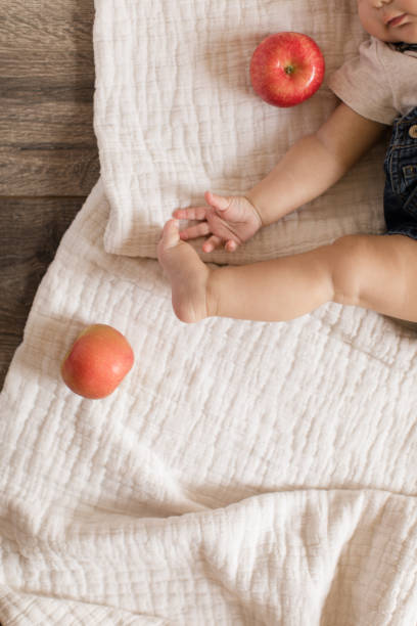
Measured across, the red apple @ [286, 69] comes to 0.07 m.
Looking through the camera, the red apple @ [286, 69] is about 0.80 m away.
